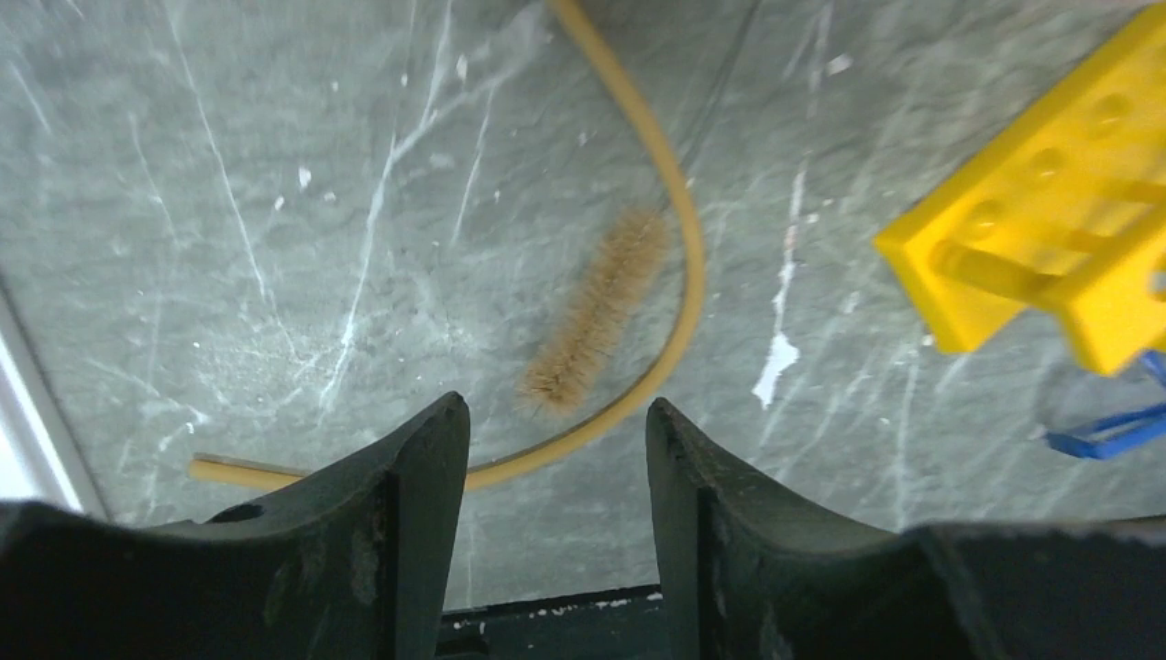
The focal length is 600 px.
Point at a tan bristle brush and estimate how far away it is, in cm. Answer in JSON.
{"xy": [572, 356], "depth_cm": 25.4}
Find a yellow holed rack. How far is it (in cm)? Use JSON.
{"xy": [1034, 233], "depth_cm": 26.0}
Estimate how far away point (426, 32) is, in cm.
19.8
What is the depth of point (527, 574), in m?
0.29
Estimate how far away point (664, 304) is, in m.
0.25
